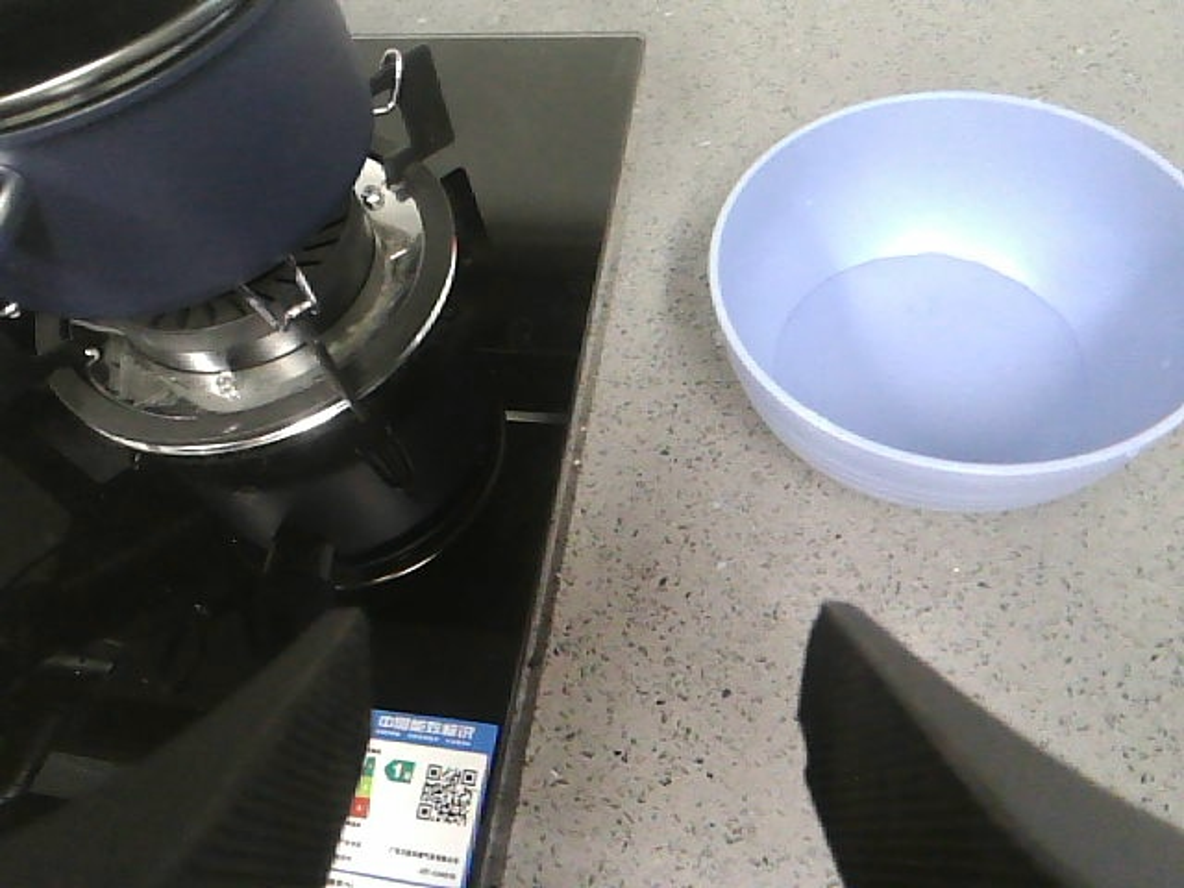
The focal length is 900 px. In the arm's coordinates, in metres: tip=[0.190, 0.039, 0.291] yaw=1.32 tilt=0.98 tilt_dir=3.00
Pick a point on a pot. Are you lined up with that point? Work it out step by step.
Pot: pixel (187, 137)
Going straight down, the gripper lands at: (705, 879)
Error right in the image ~ -0.121 m
Error up in the image ~ 0.179 m
Image right, in the arm's axes = (cos(yaw), sin(yaw)) = (cos(1.32), sin(1.32)) = (0.248, 0.969)
Image up, in the arm's axes = (-sin(yaw), cos(yaw)) = (-0.969, 0.248)
Move = error right * image right + error up * image up = -0.121 * (0.248, 0.969) + 0.179 * (-0.969, 0.248) = (-0.203, -0.073) m
Target = tip + move = (0.190, 0.039) + (-0.203, -0.073) = (-0.013, -0.034) m
Distance to move = sqrt((-0.203)**2 + (-0.073)**2) = 0.216 m
Lined up (within 0.02 m)? 0.216 >= 0.02, so no
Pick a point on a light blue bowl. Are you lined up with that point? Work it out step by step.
Light blue bowl: pixel (948, 269)
Going straight down, the gripper lands at: (705, 879)
Error right in the image ~ 0.112 m
Error up in the image ~ 0.200 m
Image right, in the arm's axes = (cos(yaw), sin(yaw)) = (cos(1.32), sin(1.32)) = (0.248, 0.969)
Image up, in the arm's axes = (-sin(yaw), cos(yaw)) = (-0.969, 0.248)
Move = error right * image right + error up * image up = 0.112 * (0.248, 0.969) + 0.200 * (-0.969, 0.248) = (-0.166, 0.158) m
Target = tip + move = (0.190, 0.039) + (-0.166, 0.158) = (0.024, 0.197) m
Distance to move = sqrt((-0.166)**2 + 0.158**2) = 0.229 m
Lined up (within 0.02 m)? 0.229 >= 0.02, so no
